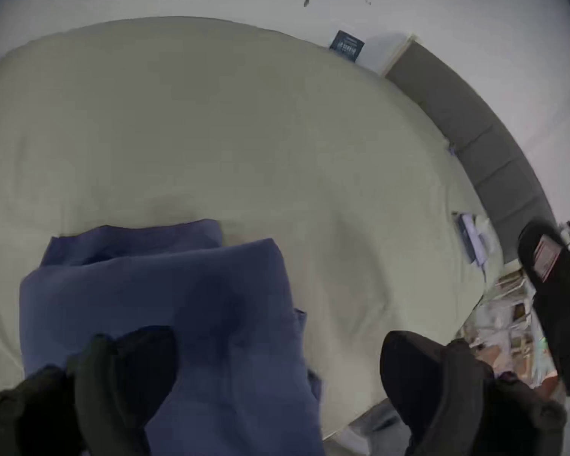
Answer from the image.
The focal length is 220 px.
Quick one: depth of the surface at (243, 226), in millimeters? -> The depth is 190 mm.
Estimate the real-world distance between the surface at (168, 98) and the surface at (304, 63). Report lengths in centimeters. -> I'd say 43.7 cm.
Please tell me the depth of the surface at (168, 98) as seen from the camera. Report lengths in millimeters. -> 218 mm or so.
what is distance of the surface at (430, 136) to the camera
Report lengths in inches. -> 25.6 in.
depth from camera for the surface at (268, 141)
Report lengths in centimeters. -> The depth is 25.4 cm.
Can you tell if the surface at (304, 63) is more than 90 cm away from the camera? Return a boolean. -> False
